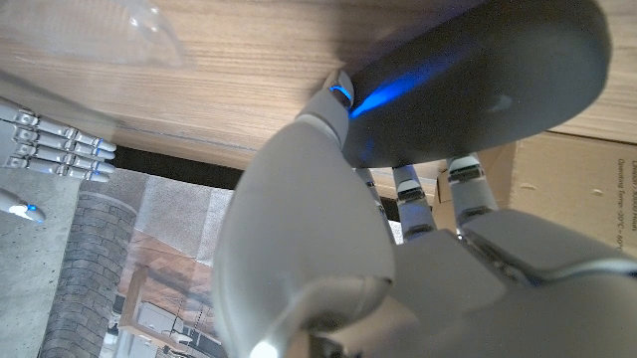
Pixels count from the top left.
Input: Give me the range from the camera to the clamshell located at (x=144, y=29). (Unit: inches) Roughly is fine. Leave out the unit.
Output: 6
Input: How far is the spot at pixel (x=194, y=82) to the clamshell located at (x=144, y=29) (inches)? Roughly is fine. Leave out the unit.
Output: 2
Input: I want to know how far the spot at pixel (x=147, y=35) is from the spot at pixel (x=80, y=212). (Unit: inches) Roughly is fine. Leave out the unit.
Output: 34
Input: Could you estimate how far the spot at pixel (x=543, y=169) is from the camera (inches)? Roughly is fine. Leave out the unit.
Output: 6
